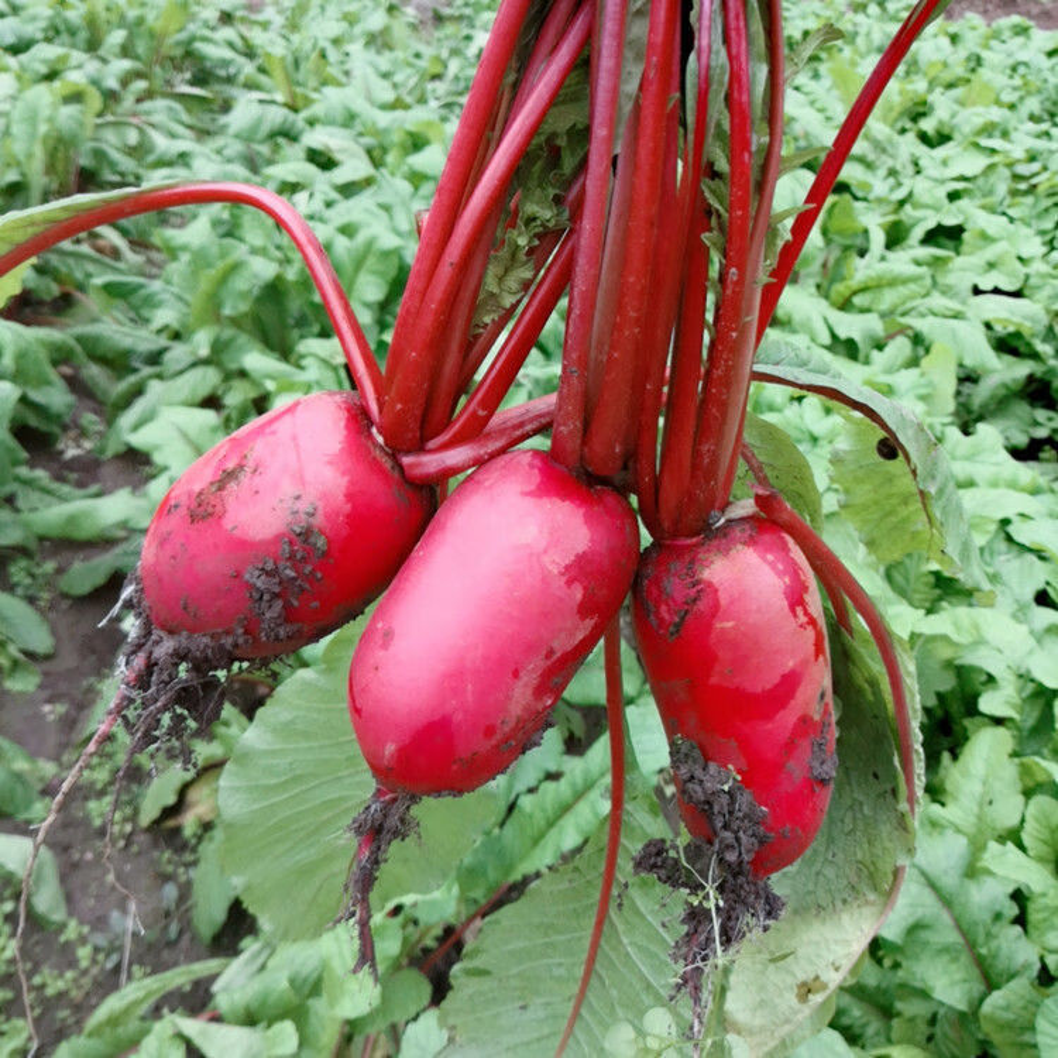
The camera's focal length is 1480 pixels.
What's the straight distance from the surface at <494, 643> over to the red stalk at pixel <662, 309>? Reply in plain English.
0.119m
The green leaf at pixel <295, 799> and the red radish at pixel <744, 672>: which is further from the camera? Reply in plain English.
the green leaf
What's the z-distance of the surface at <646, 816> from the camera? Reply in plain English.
The surface at <646, 816> sits about 0.608m away.
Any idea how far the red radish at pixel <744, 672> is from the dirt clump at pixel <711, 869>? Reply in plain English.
Estimated: 0.068m.
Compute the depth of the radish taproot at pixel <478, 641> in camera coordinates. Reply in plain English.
About 0.474m from the camera.
